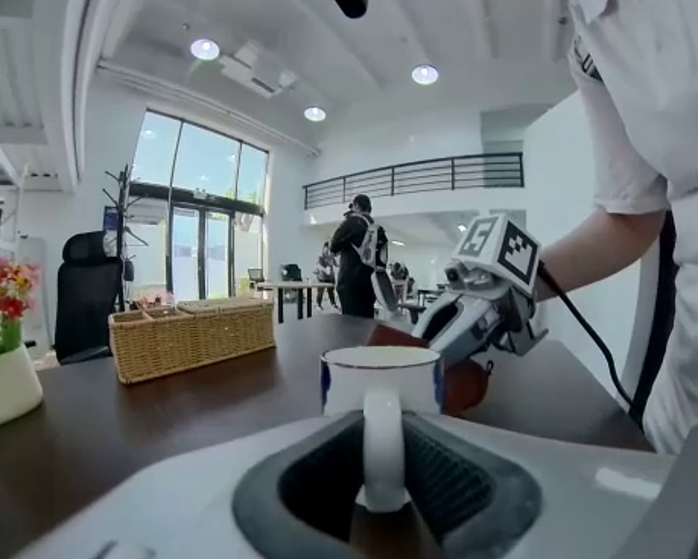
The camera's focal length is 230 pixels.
Is it the cloth located at (x=463, y=382) or the mug located at (x=382, y=378) that's closer to the camera?
Answer:
The mug.
what is distance of the surface at (x=209, y=401) to the camera
(in cm) Round it.
Answer:
25 centimeters.
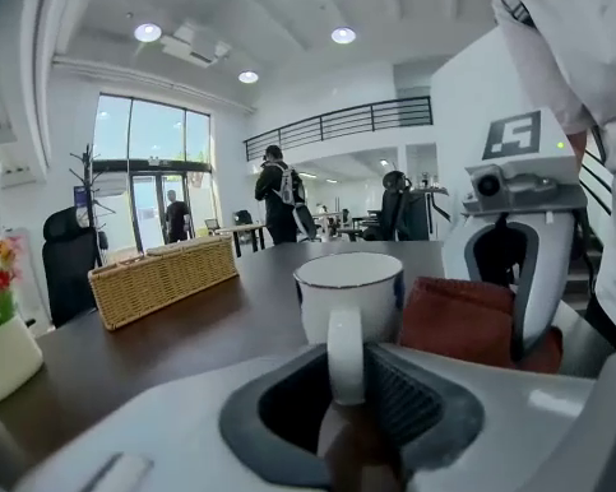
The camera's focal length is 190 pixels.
Is it the surface at (x=263, y=129) or the mug located at (x=347, y=289) that's closer to the camera?
Answer:
The mug located at (x=347, y=289).
what is distance of the cloth located at (x=457, y=316) to the camera
(in cm) Round it.
Answer:
6 centimeters.
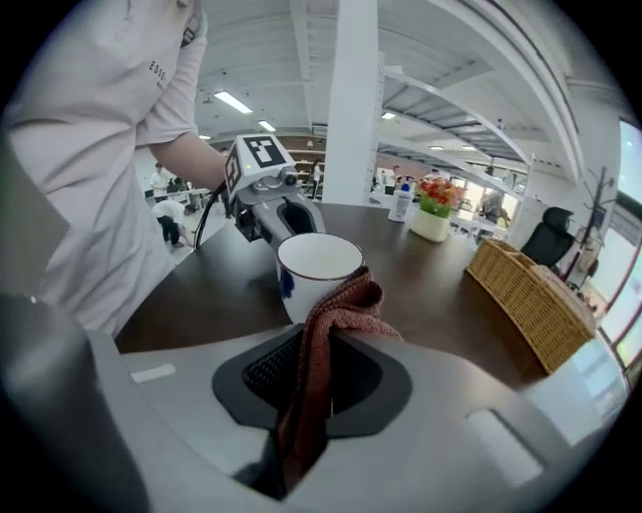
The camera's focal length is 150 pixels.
Is it the reddish-brown cloth located at (x=326, y=337) or the surface at (x=382, y=221) that's closer to the camera?
Answer:
The reddish-brown cloth located at (x=326, y=337).
what is distance of the surface at (x=242, y=202) to the camera
(in cm) Round it.
Answer:
17 centimeters.
